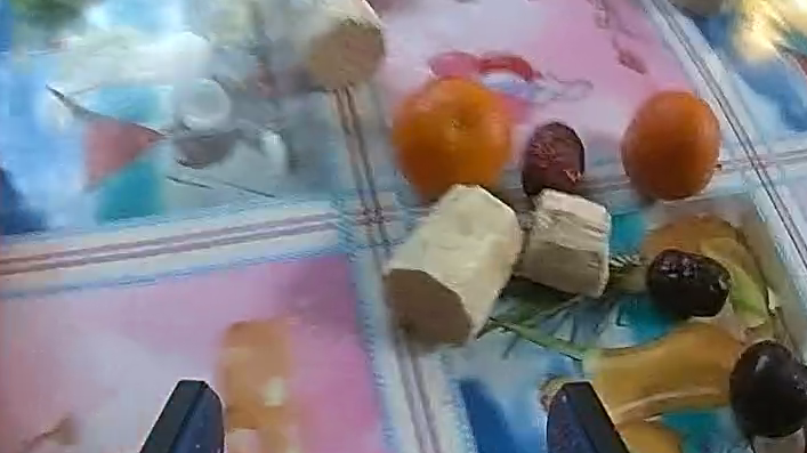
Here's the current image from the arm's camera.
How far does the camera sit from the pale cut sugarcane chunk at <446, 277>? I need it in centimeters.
Roughly 17.0 cm
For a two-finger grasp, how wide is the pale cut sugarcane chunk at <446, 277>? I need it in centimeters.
Roughly 2.7 cm
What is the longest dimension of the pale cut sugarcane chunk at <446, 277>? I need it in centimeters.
Roughly 4.3 cm
